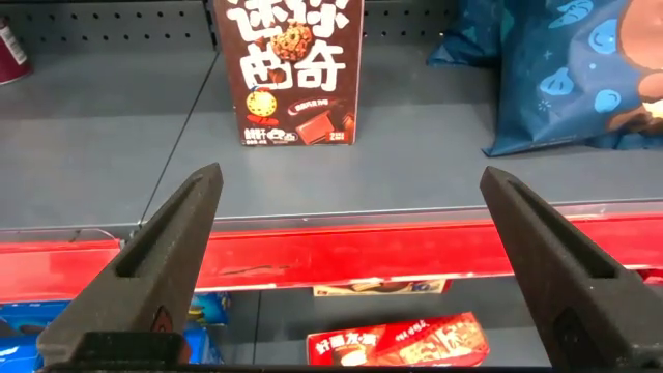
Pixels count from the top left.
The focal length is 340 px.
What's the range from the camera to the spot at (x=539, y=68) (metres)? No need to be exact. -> 0.24 m
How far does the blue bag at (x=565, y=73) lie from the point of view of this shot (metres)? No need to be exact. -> 0.23 m
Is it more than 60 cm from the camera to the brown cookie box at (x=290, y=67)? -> No
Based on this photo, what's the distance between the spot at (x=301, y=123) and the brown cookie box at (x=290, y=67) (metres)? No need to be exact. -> 0.04 m
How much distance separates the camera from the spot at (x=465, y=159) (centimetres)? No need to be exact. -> 26 cm
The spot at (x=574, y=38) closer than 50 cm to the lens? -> Yes
